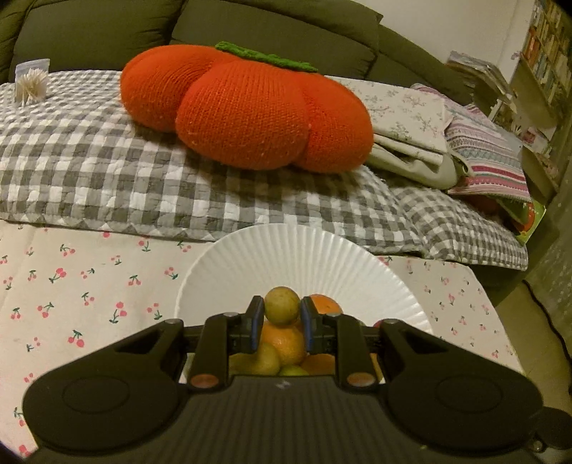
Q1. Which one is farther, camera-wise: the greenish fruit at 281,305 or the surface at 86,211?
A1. Probably the surface at 86,211.

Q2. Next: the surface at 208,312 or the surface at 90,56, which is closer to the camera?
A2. The surface at 208,312 is closer to the camera.

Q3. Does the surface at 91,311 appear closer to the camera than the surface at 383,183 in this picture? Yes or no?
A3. yes

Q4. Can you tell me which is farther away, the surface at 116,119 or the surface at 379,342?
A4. Farther: the surface at 116,119

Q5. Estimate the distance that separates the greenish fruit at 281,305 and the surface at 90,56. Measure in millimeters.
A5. They're about 799 mm apart.

